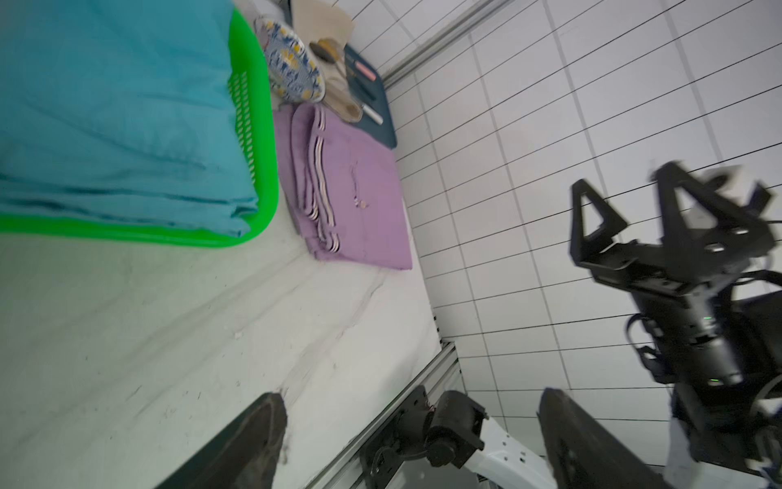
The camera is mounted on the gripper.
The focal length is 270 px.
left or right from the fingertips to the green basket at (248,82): left
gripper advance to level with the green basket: 28 centimetres
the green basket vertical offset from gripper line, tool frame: up by 10 centimetres
